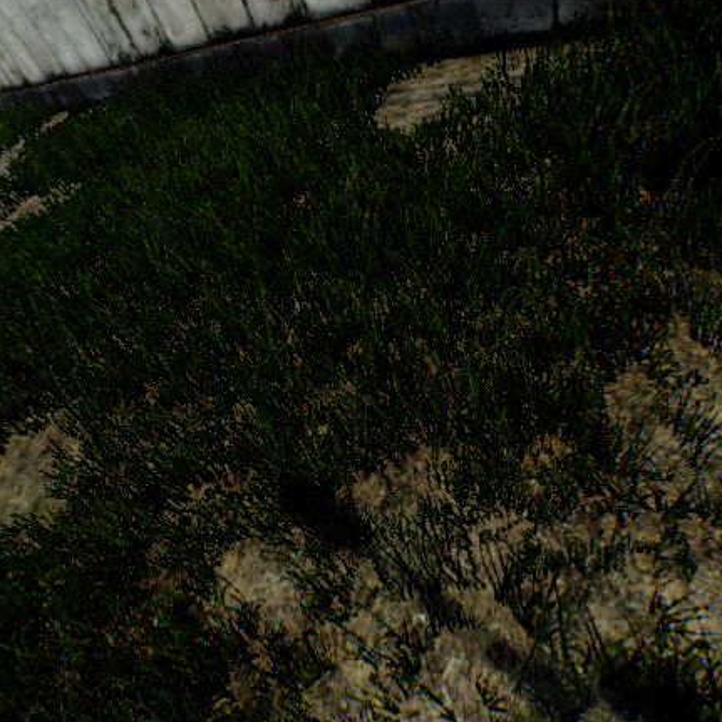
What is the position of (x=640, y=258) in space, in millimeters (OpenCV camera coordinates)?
(1801, -700, 3721)

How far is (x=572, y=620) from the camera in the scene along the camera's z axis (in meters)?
2.69

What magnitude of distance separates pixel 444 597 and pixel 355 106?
5331 mm

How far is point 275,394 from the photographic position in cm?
399

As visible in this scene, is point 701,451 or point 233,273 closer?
point 701,451

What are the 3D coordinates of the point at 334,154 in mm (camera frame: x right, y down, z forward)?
(-325, -2398, 5957)

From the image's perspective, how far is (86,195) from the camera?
8008mm

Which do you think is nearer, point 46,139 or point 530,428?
point 530,428

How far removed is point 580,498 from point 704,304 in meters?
1.26

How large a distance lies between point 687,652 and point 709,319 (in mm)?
1647

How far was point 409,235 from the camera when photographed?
174 inches

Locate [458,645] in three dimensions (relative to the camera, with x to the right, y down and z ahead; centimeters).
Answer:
(42, 129, 274)

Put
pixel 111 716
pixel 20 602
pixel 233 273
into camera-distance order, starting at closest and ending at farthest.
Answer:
pixel 111 716 → pixel 20 602 → pixel 233 273

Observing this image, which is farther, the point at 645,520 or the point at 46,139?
the point at 46,139

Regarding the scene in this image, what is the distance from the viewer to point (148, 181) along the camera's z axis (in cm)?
714

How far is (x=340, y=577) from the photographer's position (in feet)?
9.32

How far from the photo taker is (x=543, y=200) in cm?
408

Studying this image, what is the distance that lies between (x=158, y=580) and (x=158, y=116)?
8.62 meters

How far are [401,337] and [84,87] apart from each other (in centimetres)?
1346

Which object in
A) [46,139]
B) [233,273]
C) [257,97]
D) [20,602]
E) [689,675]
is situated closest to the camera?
[689,675]

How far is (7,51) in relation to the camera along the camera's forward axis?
12986 millimetres

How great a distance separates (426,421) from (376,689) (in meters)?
1.40

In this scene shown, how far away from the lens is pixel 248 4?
802 centimetres
